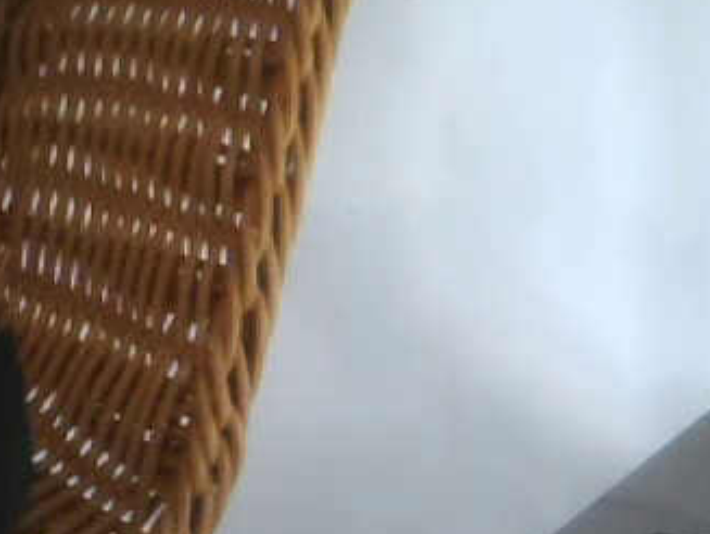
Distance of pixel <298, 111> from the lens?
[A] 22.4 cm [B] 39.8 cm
A
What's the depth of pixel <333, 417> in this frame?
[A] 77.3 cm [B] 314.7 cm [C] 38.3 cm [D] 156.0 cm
C
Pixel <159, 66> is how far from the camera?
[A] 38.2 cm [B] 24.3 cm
B
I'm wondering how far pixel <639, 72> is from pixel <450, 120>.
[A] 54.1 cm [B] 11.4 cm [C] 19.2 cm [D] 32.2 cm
B
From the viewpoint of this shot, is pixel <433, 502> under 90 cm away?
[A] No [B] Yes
B
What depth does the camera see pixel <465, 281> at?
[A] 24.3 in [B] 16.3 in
B
